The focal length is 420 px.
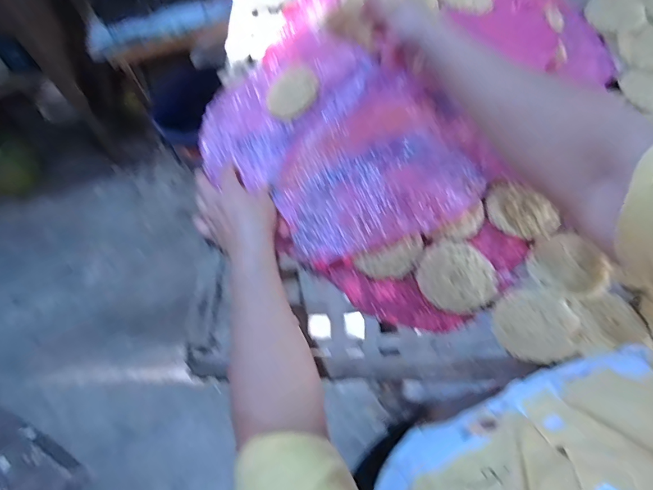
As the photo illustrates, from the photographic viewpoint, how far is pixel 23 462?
1.221 metres

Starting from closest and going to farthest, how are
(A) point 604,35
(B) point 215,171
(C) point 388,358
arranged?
(C) point 388,358 → (B) point 215,171 → (A) point 604,35

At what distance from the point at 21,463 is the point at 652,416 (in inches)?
60.58

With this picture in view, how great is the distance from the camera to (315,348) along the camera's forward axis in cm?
43.3

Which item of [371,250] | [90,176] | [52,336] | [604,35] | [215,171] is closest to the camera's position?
[371,250]

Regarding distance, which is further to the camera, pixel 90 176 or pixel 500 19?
pixel 90 176

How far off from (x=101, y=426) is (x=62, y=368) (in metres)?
0.241

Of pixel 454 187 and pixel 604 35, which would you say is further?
pixel 604 35

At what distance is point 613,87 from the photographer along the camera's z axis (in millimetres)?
555

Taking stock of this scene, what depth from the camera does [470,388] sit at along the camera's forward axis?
0.405 meters

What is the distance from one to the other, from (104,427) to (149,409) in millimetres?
135

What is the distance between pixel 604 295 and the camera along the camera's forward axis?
0.432m

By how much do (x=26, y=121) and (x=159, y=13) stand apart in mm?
742

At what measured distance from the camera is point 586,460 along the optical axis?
0.808 feet

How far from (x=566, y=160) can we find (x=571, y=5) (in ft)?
1.472

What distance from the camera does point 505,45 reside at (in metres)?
0.552

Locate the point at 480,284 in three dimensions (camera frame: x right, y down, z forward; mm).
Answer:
(161, 41, 444)

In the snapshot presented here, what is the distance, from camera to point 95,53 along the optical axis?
4.470 ft

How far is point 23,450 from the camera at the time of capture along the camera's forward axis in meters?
1.239

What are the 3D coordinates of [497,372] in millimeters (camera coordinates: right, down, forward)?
(165, 122, 408)

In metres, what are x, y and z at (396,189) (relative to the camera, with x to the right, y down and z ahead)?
(0.081, -0.065, 0.492)

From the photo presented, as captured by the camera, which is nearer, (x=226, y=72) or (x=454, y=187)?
(x=454, y=187)

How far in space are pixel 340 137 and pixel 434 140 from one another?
0.367 ft
